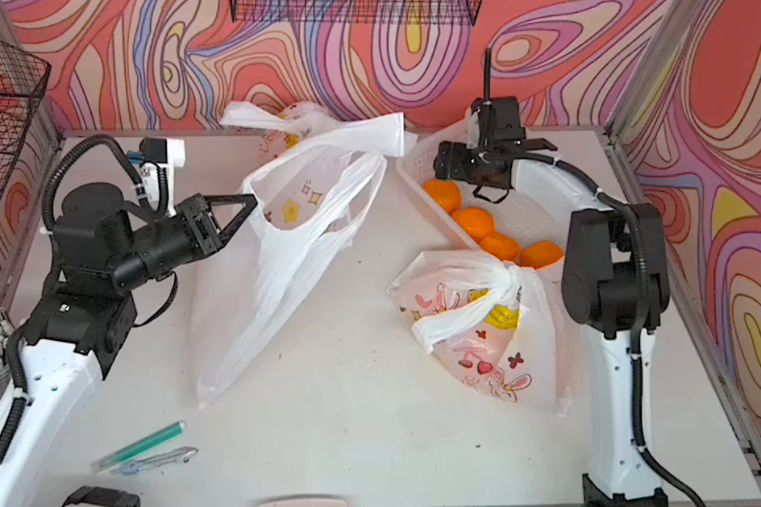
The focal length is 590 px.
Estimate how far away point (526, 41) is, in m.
1.118
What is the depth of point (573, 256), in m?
0.655
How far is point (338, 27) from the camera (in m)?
1.095
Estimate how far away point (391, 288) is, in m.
0.979
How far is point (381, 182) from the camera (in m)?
0.606
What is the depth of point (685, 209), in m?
1.051
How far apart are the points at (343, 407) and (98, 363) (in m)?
0.450
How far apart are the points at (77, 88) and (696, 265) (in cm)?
119.4
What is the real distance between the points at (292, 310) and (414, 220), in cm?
46.3
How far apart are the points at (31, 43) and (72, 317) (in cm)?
73.3
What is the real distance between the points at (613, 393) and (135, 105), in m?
0.979
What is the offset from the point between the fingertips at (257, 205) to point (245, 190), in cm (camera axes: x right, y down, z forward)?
-1.5, -1.7, 0.7
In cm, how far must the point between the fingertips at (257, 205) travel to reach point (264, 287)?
9.9
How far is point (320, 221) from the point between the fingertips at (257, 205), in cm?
10.7
